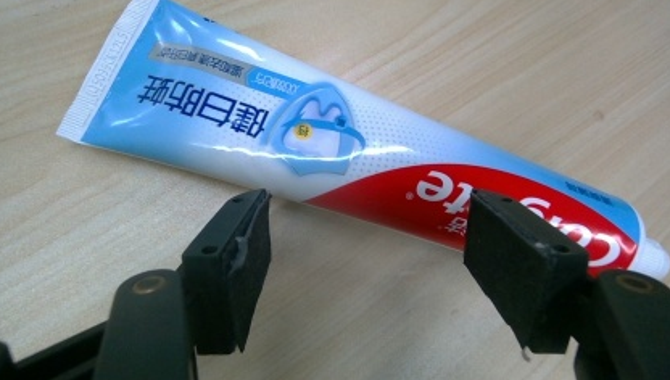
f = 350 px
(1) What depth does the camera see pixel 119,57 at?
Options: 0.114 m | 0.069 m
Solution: 0.114 m
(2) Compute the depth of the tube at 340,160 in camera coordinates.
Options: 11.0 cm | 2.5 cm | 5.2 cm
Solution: 11.0 cm
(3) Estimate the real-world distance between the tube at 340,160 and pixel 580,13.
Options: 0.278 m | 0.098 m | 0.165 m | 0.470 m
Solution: 0.165 m
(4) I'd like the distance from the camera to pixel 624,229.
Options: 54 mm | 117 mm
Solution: 117 mm
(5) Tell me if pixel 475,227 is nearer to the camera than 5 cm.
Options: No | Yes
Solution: No
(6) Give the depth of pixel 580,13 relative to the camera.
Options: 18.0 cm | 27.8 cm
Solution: 18.0 cm
